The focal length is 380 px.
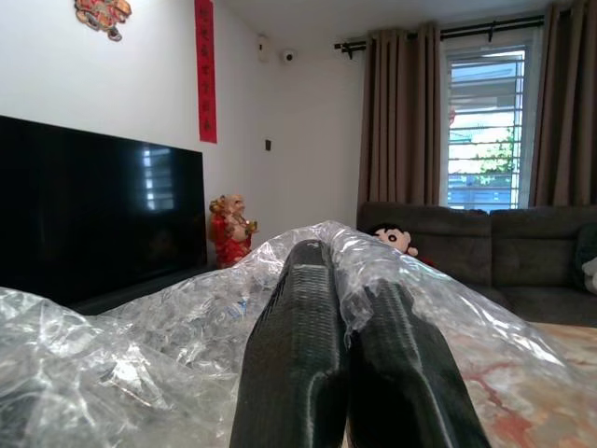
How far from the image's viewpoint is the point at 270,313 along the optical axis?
0.067 m

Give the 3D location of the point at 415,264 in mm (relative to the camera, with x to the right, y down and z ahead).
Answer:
(30, 10, 97)

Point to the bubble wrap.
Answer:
[141,355]

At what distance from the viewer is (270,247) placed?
0.114 meters

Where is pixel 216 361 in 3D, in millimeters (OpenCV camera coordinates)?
(-21, 35, 96)

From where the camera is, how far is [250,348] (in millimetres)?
65

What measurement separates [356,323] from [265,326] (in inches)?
0.62

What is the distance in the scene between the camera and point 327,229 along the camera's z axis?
11.0 cm

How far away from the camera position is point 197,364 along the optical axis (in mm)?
92

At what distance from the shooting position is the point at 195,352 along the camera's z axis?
9.7cm

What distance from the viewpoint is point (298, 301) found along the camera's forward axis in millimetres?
64

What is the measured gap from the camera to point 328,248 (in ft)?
0.309
